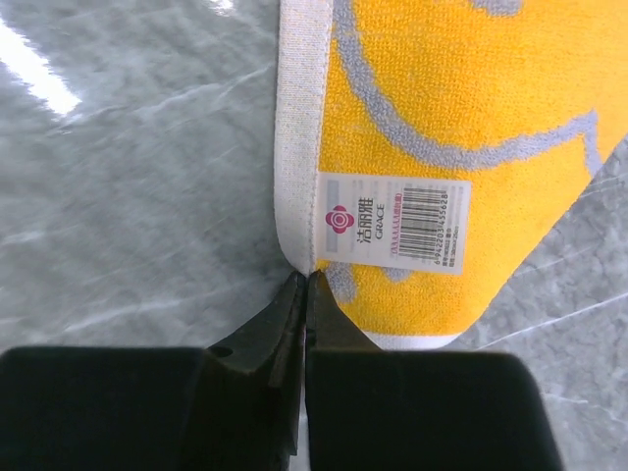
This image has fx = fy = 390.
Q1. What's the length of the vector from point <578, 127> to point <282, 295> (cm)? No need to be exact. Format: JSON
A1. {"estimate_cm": 12}

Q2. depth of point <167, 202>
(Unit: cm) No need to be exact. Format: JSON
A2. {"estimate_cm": 13}

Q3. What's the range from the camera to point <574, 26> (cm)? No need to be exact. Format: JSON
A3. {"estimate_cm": 13}

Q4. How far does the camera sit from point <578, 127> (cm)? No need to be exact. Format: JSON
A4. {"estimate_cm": 14}

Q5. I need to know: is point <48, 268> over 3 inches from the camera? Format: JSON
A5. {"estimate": true}

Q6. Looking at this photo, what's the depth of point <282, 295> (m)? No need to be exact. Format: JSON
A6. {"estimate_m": 0.11}

